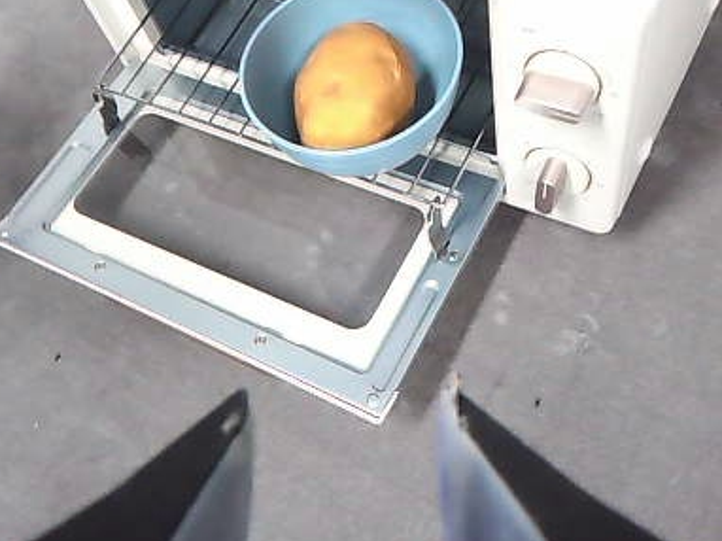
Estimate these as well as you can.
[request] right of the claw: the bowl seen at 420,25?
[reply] yes
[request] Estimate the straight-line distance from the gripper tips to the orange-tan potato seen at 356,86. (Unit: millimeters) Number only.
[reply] 339
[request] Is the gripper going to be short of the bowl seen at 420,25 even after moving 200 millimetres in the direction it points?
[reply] yes
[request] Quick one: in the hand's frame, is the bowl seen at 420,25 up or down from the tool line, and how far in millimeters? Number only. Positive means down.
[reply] -17
